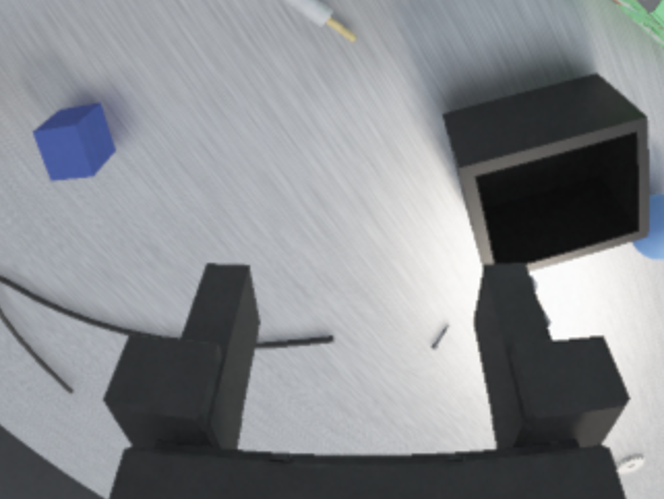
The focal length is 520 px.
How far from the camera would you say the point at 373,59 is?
0.26 metres

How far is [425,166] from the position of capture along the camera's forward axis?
292 millimetres

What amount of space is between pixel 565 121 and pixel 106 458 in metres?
0.60

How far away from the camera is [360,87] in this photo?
0.870ft

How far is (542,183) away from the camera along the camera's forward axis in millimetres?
291

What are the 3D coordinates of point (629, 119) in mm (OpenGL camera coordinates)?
(136, 56, -203)

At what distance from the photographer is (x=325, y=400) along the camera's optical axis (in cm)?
43.6

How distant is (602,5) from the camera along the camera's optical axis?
22.4 centimetres

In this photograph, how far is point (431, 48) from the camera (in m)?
0.25

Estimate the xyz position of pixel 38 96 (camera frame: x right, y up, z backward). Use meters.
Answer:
(-0.187, 0.088, -0.279)

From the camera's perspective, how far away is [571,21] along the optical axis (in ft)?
0.76

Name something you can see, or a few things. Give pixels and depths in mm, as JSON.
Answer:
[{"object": "bin", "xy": [553, 189], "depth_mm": 292}, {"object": "cube", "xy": [75, 141], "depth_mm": 260}, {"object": "plug", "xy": [311, 7], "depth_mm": 230}]
